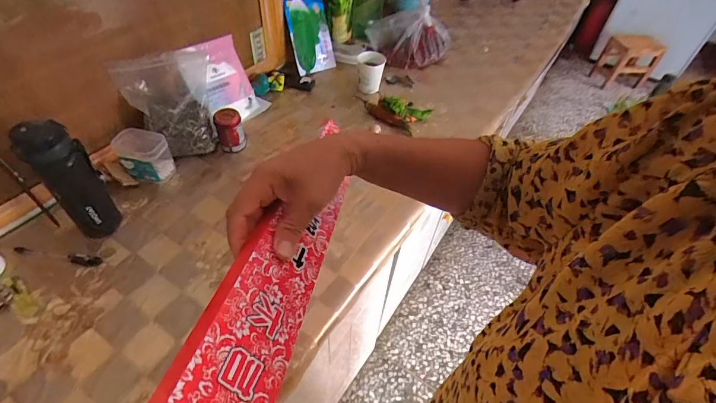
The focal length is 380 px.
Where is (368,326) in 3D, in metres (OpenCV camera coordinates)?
(0.038, 0.437, 1.331)

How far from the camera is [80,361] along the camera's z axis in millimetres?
509

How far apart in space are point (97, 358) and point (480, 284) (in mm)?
1285

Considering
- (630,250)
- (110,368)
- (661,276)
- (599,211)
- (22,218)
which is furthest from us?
(22,218)

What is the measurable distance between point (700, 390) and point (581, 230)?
0.150 metres

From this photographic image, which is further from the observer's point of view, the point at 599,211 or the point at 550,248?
the point at 550,248

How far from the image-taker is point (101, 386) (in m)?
0.492

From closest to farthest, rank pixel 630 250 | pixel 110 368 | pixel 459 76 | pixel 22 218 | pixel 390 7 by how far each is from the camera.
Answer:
pixel 630 250, pixel 110 368, pixel 22 218, pixel 459 76, pixel 390 7

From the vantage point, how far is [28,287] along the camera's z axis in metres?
0.568

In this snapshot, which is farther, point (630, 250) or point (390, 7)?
point (390, 7)

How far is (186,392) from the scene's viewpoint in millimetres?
207

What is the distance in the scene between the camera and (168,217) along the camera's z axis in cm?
67.3

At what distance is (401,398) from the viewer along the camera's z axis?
1192mm

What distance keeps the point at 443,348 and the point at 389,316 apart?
8.49 inches

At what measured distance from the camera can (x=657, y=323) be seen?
0.181 metres

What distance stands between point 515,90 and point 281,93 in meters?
0.660

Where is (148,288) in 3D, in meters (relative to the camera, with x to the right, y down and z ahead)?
(-0.324, 0.135, 0.589)

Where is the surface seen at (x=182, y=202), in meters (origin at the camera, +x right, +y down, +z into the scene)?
(-0.319, 0.003, 0.691)

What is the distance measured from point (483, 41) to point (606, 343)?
4.492 ft

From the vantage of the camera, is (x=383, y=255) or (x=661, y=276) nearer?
(x=661, y=276)

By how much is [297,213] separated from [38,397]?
0.458 meters

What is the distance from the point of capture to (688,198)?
7.51 inches

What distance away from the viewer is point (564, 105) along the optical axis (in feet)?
8.370
